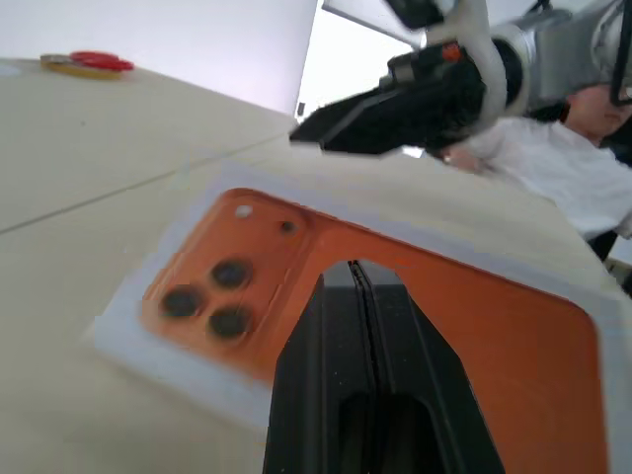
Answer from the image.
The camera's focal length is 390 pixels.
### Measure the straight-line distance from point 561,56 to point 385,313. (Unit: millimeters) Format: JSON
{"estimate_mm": 261}

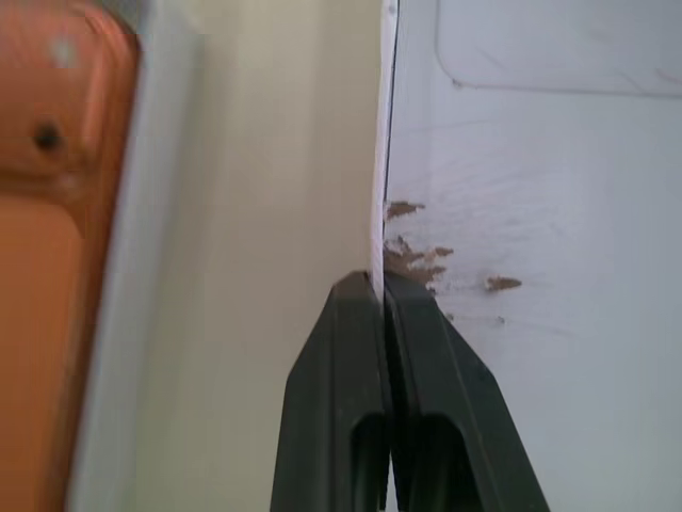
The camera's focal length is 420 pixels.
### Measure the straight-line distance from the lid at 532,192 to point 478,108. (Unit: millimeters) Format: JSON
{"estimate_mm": 26}

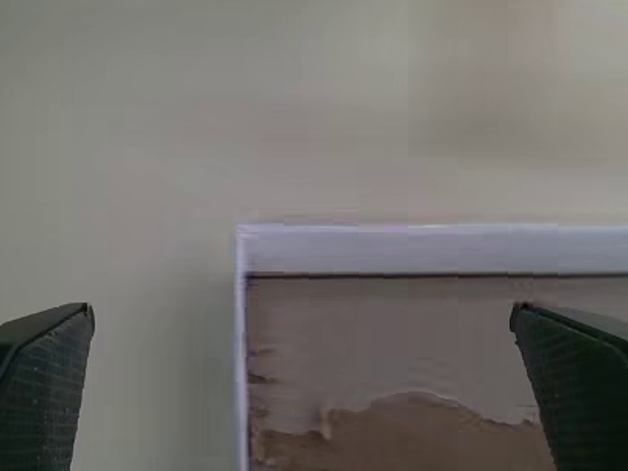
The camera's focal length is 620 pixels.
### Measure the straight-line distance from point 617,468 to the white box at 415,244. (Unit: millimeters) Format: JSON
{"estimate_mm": 99}

